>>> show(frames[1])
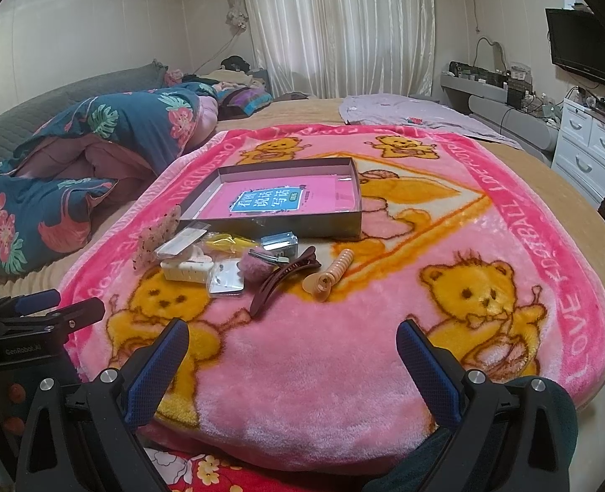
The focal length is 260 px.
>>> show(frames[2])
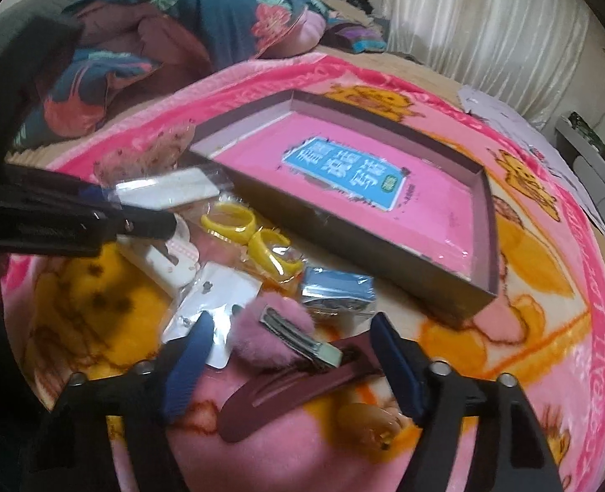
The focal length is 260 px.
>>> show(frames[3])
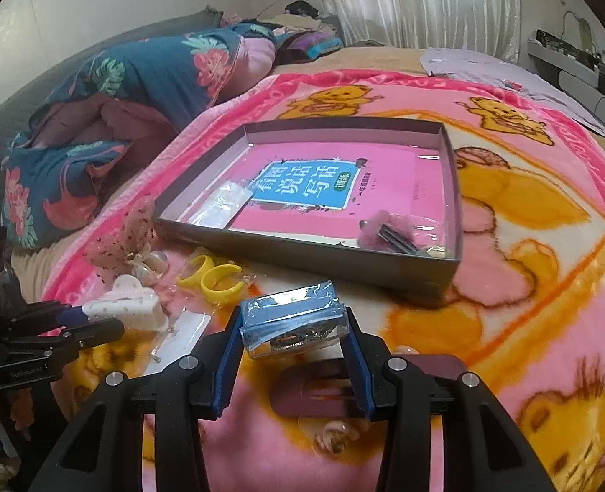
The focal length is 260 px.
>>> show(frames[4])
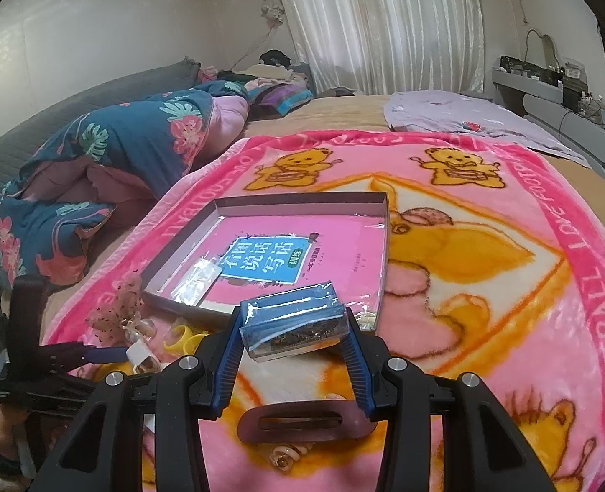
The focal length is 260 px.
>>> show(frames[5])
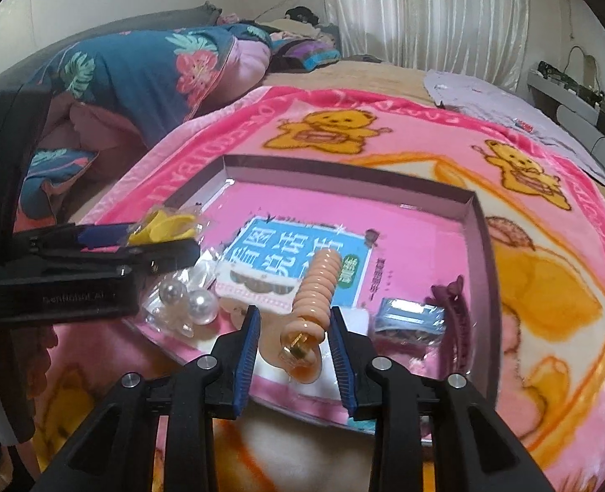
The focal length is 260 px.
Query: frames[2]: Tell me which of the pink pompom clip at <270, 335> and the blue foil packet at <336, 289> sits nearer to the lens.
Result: The pink pompom clip
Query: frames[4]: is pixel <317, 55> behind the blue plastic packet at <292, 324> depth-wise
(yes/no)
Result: Yes
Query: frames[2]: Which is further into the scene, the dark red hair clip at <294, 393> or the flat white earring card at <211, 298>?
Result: The flat white earring card
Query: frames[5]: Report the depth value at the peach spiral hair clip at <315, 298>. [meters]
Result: ~0.118 m
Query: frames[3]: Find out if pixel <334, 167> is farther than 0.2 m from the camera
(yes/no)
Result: Yes
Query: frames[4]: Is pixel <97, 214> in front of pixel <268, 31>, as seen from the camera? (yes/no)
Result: Yes
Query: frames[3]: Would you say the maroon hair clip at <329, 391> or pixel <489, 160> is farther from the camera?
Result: Pixel <489, 160>
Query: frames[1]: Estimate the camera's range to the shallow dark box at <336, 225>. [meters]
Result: ~0.342 m
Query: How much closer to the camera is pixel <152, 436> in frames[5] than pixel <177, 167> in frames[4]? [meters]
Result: 0.519 m
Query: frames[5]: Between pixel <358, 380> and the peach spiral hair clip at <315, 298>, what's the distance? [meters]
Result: ~0.050 m
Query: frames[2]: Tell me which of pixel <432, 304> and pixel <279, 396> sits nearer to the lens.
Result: Pixel <279, 396>
